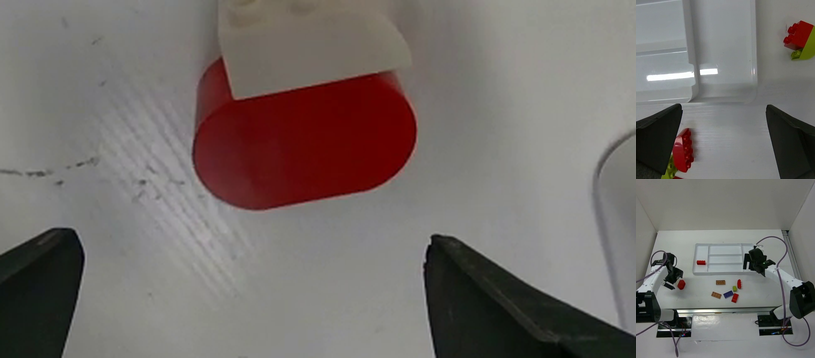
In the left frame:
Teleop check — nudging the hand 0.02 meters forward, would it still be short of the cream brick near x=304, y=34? yes
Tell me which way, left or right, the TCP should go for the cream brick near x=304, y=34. right
